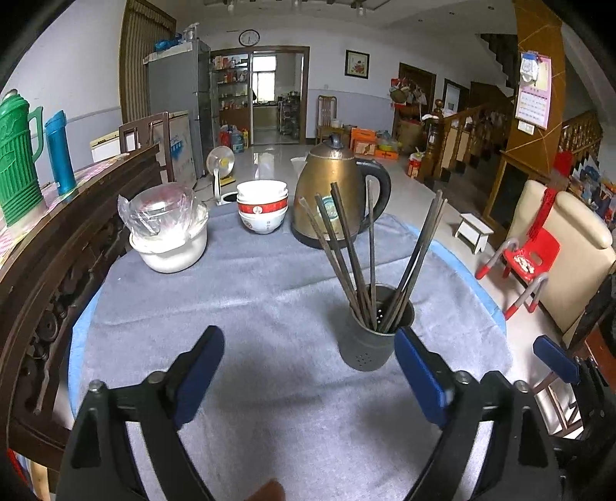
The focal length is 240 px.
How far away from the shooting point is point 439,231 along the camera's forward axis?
183.4cm

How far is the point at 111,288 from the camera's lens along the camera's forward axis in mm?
384

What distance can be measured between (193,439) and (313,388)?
0.577ft

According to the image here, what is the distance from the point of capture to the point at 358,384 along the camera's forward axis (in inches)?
11.29

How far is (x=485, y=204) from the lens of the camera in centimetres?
195.1

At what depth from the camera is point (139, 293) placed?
38.8cm

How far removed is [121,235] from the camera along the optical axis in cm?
52.1

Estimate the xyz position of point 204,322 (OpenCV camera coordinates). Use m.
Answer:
(-0.169, 0.095, 0.354)

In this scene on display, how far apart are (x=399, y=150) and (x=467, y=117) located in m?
1.90

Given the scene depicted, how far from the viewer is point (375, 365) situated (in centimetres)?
29.2

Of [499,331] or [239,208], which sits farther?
[239,208]

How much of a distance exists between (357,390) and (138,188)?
2.643 ft

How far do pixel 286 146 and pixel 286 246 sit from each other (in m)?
4.25

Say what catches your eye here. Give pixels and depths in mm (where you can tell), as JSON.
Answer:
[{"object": "brass-coloured electric kettle", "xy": [324, 175], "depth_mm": 437}, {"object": "clear plastic bag", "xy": [162, 210]}, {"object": "white pot", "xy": [173, 254], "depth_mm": 396}, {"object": "red band", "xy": [263, 206]}]

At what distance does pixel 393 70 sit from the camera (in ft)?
10.96

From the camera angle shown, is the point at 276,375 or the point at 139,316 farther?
the point at 139,316

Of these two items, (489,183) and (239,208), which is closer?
(239,208)

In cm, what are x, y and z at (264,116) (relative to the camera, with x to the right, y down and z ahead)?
(-88.7, -307.1, 415.6)
